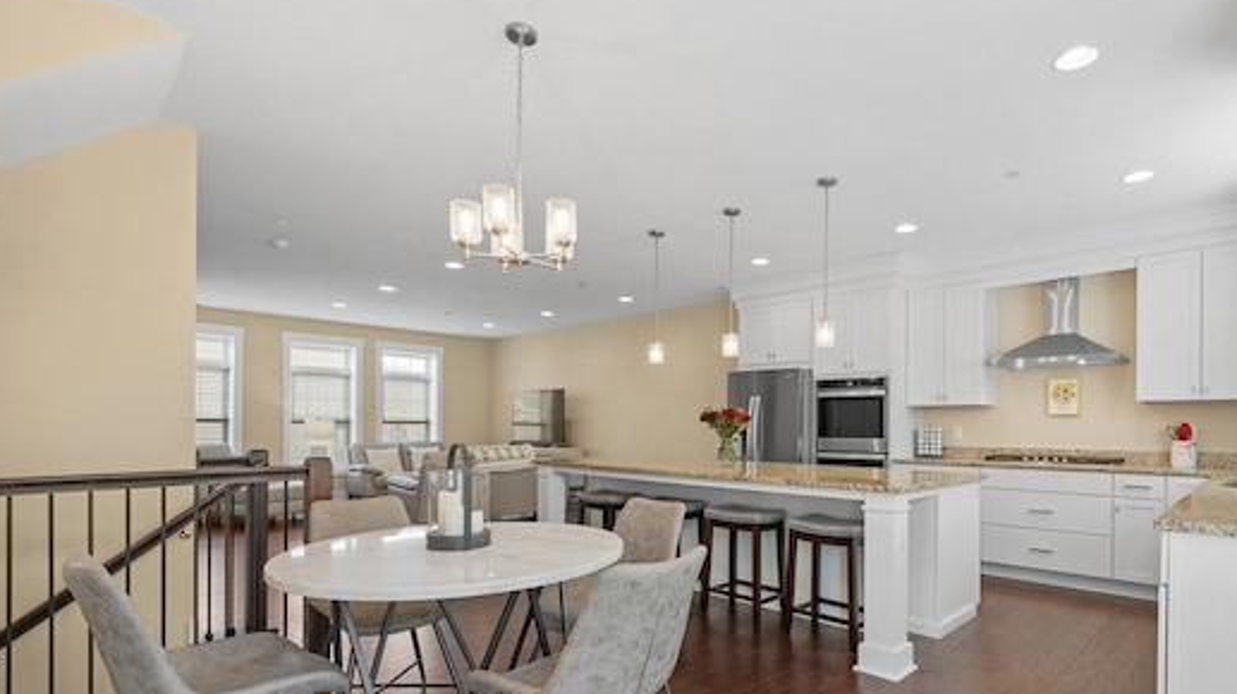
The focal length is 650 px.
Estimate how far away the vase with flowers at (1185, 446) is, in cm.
446.5
